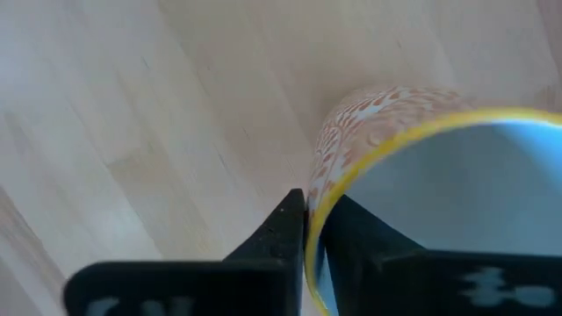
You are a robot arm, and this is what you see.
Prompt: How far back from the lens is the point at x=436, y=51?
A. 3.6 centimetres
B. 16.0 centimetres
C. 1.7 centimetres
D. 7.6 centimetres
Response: B

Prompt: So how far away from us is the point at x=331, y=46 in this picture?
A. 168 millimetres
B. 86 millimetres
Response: A

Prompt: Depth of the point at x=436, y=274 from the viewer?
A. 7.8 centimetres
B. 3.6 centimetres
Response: B

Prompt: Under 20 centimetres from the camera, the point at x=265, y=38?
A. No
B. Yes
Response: B

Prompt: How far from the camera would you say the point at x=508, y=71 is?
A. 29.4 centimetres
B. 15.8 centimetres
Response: B

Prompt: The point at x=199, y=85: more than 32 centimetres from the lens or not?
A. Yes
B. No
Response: B

